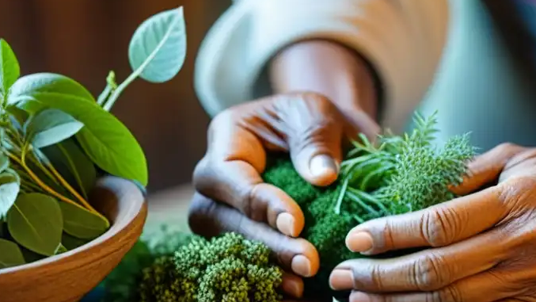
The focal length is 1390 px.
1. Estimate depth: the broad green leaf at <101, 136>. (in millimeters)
I'd estimate 737 mm.
